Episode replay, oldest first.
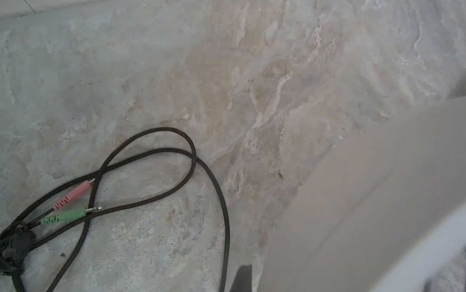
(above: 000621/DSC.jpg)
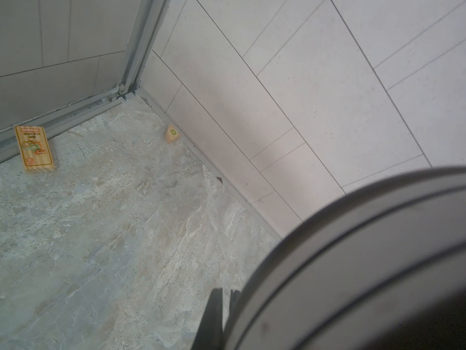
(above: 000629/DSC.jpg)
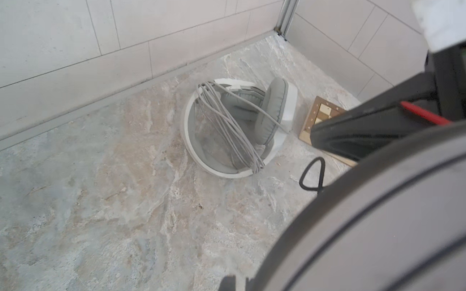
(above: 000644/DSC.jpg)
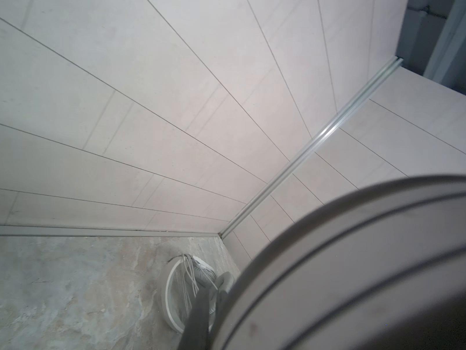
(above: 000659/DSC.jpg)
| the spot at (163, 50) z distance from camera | 337 millimetres |
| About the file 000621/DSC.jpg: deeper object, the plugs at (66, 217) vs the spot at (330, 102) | the spot at (330, 102) |
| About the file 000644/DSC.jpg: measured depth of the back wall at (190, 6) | 524 millimetres |
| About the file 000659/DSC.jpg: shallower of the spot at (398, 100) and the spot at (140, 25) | the spot at (140, 25) |
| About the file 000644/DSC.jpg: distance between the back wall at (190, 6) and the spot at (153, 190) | 370 millimetres |
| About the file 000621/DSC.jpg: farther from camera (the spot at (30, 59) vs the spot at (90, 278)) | the spot at (30, 59) |
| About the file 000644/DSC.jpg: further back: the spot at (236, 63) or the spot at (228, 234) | the spot at (236, 63) |
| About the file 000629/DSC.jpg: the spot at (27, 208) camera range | 227 millimetres |
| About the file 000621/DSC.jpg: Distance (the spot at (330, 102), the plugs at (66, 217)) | 315 millimetres |
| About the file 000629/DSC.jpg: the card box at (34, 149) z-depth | 245 millimetres |
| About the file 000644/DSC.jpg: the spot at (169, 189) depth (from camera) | 418 millimetres |
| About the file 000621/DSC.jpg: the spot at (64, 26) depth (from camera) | 323 millimetres |
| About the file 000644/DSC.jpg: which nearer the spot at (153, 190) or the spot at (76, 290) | the spot at (76, 290) |
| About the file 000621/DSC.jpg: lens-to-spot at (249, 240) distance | 254 millimetres |
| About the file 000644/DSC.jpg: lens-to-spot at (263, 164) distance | 423 millimetres |
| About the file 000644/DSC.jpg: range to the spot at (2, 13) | 327 millimetres |
